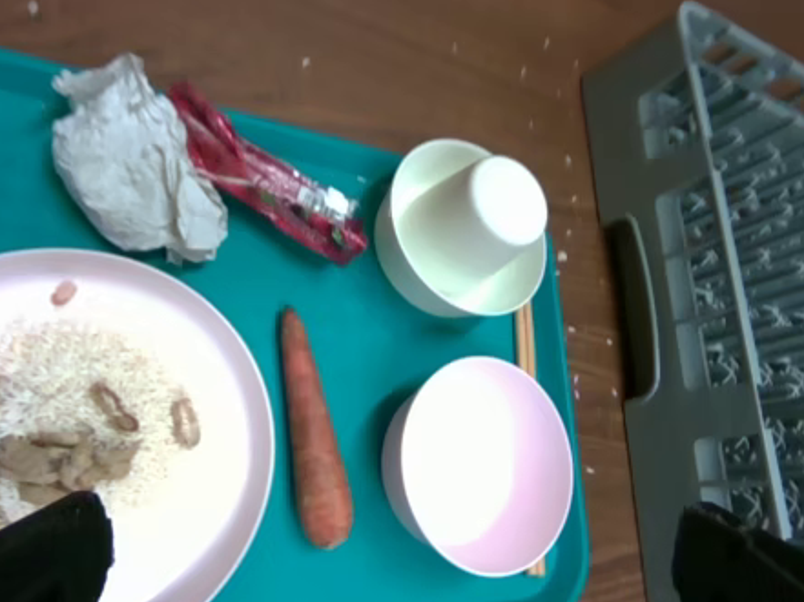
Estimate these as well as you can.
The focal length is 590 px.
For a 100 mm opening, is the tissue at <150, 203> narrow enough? Yep.
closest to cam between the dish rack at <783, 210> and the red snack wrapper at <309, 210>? The red snack wrapper.
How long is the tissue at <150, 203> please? 102 mm.
